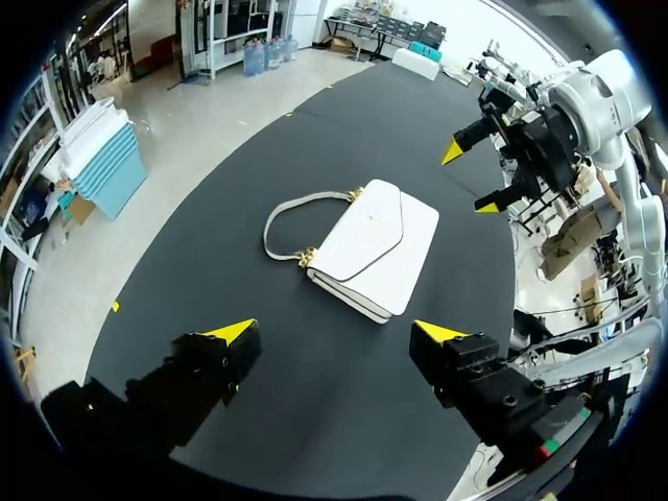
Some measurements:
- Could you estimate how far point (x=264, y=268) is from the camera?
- 12.2 in.
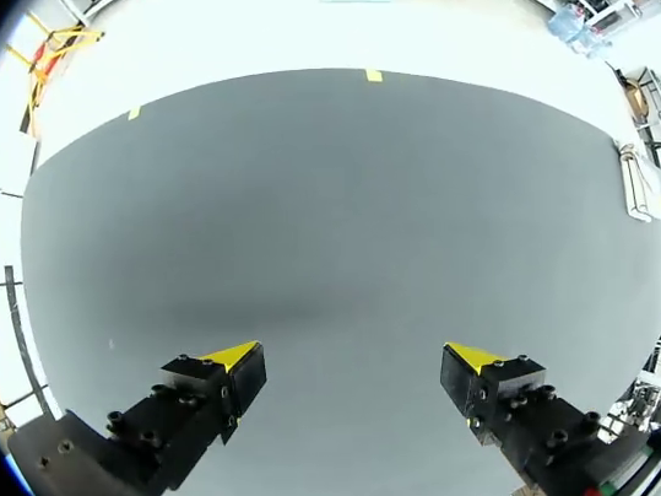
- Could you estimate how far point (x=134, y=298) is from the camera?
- 8.0 in.
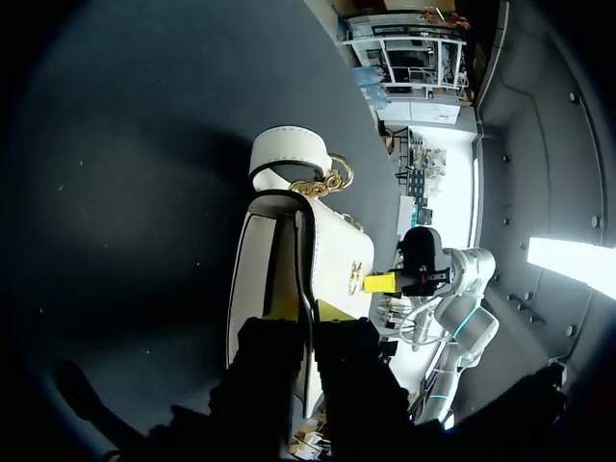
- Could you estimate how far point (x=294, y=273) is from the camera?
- 4.1 in.
